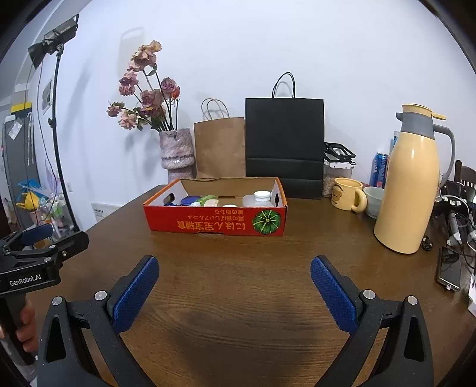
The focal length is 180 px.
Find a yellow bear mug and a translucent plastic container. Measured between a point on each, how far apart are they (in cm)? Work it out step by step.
Yellow bear mug: pixel (349, 196), depth ≈ 45.1 cm
Translucent plastic container: pixel (261, 198), depth ≈ 44.4 cm
Difference across the image ≈ 26.3 cm
Depth difference = 45.1 - 44.4 = 0.7 cm
Straight-line distance = sqrt(difference across the image^2 + depth difference^2) = sqrt(26.3^2 + 0.7^2) = 26.3 cm
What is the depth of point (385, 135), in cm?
50.0
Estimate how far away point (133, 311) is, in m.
0.067
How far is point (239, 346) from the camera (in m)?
0.164
